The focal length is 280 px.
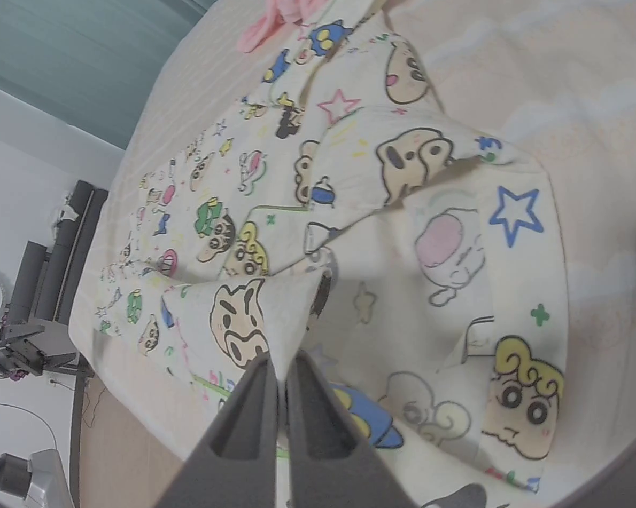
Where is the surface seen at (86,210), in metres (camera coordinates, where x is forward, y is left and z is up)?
(1.800, 1.922, 0.303)

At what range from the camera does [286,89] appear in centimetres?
21.0

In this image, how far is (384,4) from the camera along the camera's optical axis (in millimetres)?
192

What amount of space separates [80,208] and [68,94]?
953 mm

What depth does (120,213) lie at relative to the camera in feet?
1.971

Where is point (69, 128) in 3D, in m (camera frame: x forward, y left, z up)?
(1.634, 2.141, 1.026)

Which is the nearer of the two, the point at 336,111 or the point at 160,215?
the point at 336,111

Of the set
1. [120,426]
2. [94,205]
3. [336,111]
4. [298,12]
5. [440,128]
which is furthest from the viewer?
[94,205]

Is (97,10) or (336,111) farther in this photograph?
(97,10)

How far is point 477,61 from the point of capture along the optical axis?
0.434 ft

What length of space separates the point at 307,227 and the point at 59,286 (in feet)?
8.066

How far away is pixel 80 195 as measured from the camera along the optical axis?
1.766 m

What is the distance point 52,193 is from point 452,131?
275.9 cm

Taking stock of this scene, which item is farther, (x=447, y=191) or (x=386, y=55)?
(x=386, y=55)

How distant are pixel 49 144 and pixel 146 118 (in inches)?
68.46

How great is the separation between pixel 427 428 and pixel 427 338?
0.040 m

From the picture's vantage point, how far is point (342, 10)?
18.4 cm

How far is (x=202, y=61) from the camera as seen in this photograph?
56.5 centimetres

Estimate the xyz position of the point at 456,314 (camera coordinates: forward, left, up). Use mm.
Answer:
(120, -62, -28)

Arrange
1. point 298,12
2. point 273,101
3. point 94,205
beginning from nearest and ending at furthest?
point 273,101 → point 298,12 → point 94,205

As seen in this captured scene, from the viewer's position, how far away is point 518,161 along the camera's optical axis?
0.350ft

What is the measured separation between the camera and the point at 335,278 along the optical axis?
0.528 ft

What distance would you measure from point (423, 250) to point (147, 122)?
40.01 inches
